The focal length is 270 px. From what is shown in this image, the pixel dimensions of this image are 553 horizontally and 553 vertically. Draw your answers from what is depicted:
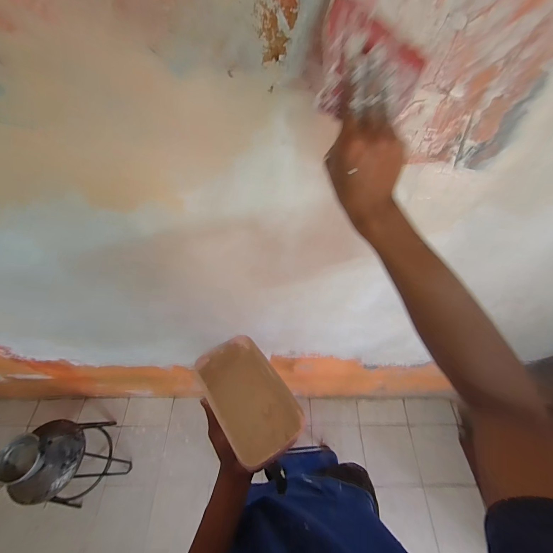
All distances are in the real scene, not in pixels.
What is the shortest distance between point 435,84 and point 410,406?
1967 millimetres

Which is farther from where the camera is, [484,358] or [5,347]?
[5,347]

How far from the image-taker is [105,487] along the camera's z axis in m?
1.516

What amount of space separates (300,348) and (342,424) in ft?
3.098

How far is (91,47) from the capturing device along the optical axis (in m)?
0.307

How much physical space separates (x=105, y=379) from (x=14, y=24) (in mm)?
1857

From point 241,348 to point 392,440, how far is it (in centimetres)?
156.5

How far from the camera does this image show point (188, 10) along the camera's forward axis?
0.910 ft

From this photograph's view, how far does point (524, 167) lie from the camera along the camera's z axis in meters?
0.413

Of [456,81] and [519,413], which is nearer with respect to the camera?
[519,413]

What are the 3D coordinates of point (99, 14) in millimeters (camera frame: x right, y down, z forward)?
(-181, -268, 280)

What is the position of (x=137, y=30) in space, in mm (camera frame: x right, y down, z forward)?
(-149, -262, 292)

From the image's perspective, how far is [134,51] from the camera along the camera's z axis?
308mm

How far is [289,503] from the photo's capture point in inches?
15.77

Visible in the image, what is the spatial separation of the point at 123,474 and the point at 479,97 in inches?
84.53

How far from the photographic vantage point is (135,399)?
1.777m

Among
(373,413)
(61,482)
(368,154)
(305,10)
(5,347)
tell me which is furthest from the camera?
(373,413)

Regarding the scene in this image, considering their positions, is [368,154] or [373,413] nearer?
[368,154]

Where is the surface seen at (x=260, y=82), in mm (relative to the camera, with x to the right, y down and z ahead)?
(-19, -234, 329)

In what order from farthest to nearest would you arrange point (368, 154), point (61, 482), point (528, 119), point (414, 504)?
point (414, 504) > point (61, 482) > point (528, 119) > point (368, 154)

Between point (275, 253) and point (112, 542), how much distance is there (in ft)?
6.206

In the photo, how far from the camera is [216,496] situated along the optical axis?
417mm

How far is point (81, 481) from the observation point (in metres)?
1.443
